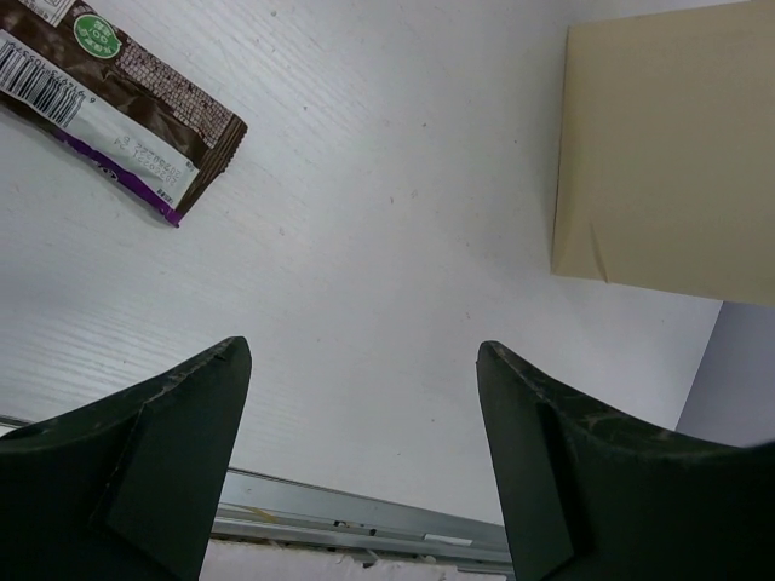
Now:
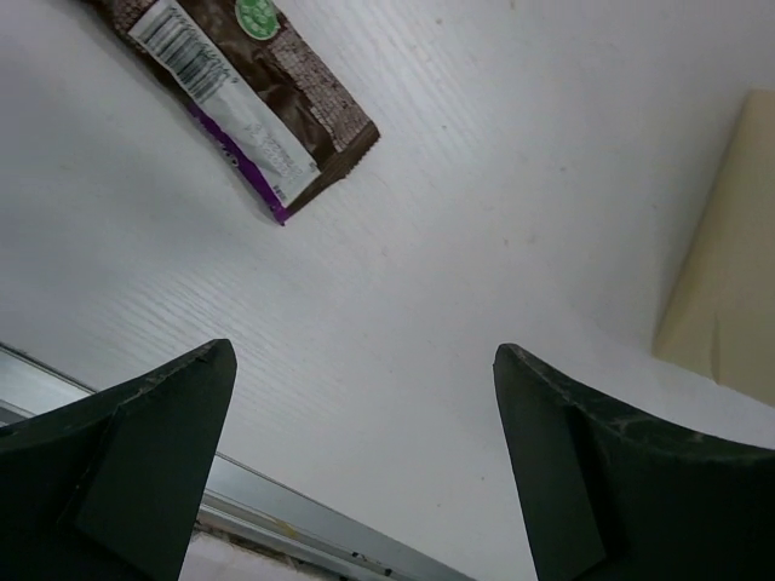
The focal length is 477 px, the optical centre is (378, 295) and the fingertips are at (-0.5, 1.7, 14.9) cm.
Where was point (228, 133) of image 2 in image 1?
[99, 150]
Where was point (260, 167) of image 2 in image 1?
[140, 175]
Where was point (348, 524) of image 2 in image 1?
[323, 495]
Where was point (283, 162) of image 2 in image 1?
[160, 167]
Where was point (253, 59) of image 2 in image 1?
[104, 77]
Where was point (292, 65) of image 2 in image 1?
[144, 77]
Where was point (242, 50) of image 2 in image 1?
[91, 71]
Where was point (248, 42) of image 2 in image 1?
[95, 63]
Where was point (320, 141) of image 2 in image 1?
[190, 141]
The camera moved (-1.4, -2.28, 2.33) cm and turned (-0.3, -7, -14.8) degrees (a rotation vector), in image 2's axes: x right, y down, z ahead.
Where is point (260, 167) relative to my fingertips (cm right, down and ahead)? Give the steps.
Same point in image 1: (140, 175)
Lens distortion: small
With the camera's turn undone = (140, 175) rotated by (0.3, 7, 14.8) degrees = (244, 131)
Disparity in y = 131 - 167 = -36 px
Pixels from centre = 131 - 295 = -164 px
Depth = (focal length * move down - pixels from centre * move ahead) / disparity = (477 * (-2.28) - (-164) * 2.33) / (-36) = (-1087.56 - (-382.12)) / (-36) = -705.44 / (-36) = 19.6 cm
Right of the camera = (x - centre x) * depth / focal length = (260 - 378) * 19.6 / 477 = -4.8 cm
Down from the camera = (y - centre y) * depth / focal length = (167 - 295) * 19.6 / 477 = -5.3 cm
From the fingertips = (right, down, depth) - fingertips = (-4.8, -5.3, 19.6) - (-0.5, 1.7, 14.9) = (-4.3, -7.0, 4.7) cm
Would the fingertips close on that exact spot? no
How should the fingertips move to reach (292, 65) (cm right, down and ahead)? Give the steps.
Same point in image 1: (144, 77)
Lens distortion: small, but the parallax is too slight for a reliable depth
Estimated depth: about 18.3 cm
Right of the camera = (x - centre x) * depth / focal length = (292 - 378) * 18.3 / 477 = -3.3 cm
Down from the camera = (y - centre y) * depth / focal length = (65 - 295) * 18.3 / 477 = -8.8 cm
From the fingertips = (right, down, depth) - fingertips = (-3.3, -8.8, 18.3) - (-0.5, 1.7, 14.9) = (-2.8, -10.5, 3.4) cm
Would the fingertips close on that exact spot? no
